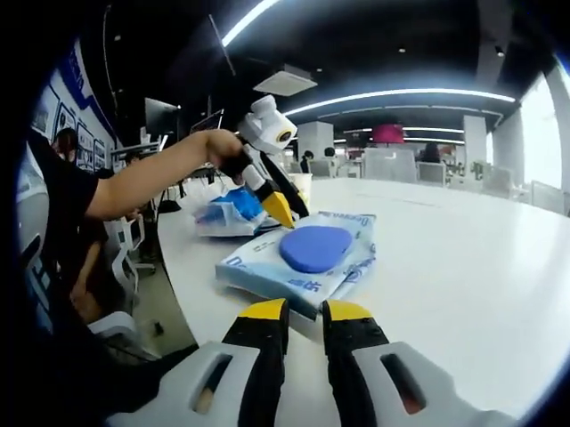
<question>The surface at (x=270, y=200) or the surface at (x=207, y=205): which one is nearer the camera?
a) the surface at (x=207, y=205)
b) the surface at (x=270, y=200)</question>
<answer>b</answer>
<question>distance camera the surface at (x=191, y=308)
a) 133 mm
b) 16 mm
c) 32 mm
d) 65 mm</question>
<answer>a</answer>
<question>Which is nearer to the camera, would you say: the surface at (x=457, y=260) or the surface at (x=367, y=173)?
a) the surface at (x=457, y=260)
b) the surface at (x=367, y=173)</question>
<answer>a</answer>
